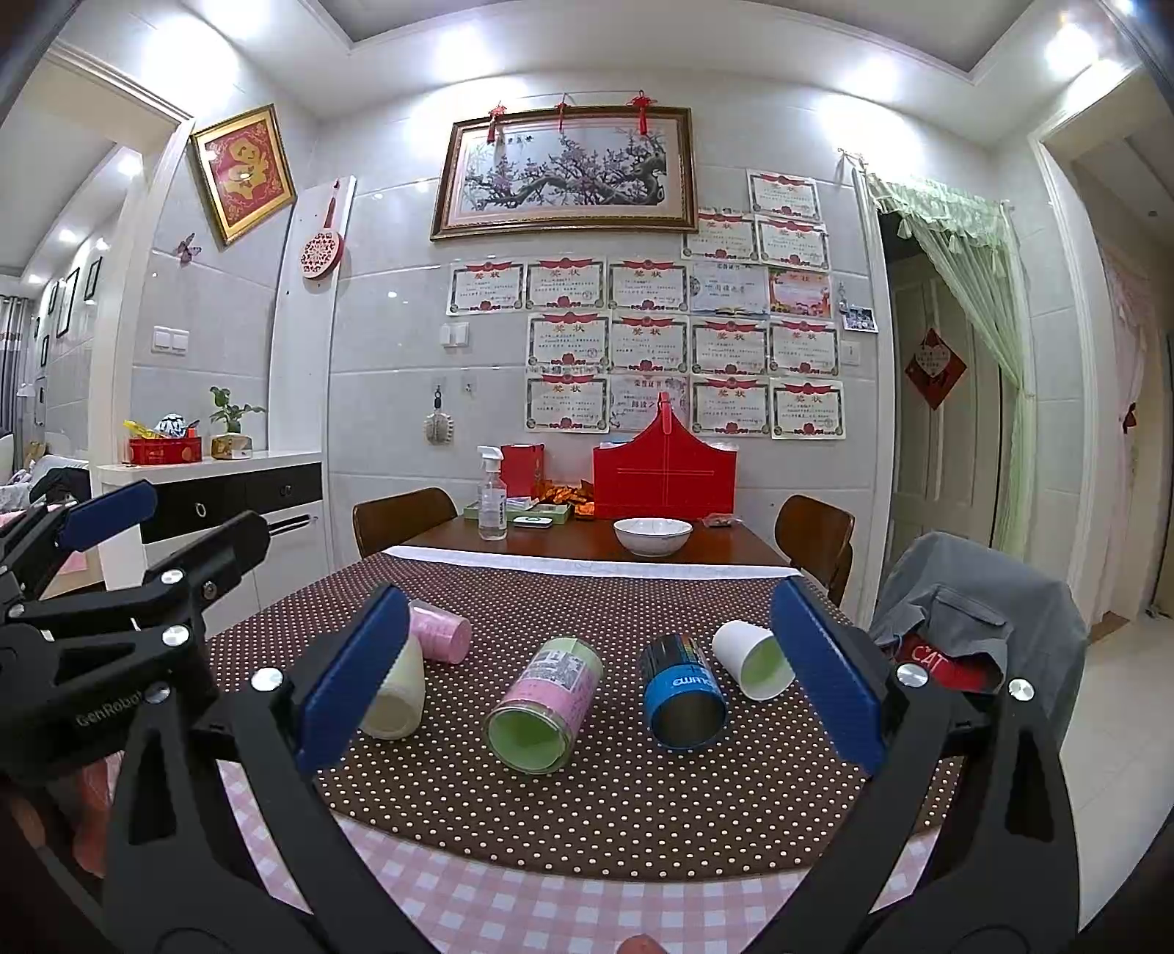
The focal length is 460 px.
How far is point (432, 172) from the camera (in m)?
1.487
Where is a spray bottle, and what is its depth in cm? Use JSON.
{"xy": [492, 496], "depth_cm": 103.9}
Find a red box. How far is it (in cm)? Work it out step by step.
Location: (665, 474)
Edges: (592, 455), (736, 460)
Size in pixels = √((736 − 592)² + (460 − 455)²) = 144 px
Physical size ≈ 41.5 cm
Distance from the camera = focal length × physical size ÷ size in pixels = 460 × 41.5 ÷ 144 = 132.6 cm
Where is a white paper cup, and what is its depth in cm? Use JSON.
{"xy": [753, 659], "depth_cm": 39.5}
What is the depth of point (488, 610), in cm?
61.9
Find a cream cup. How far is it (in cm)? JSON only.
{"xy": [395, 694], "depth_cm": 30.2}
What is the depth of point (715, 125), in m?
1.359
